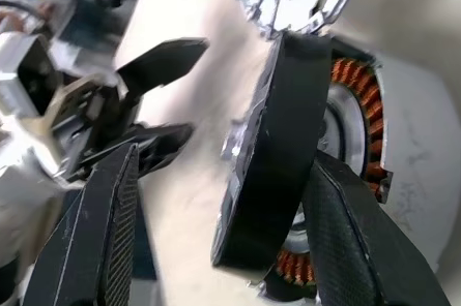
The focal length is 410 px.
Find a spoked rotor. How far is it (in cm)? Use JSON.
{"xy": [275, 151], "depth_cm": 8.4}
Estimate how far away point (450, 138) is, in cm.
11.6
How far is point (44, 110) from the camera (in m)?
0.256
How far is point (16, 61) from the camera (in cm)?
23.8
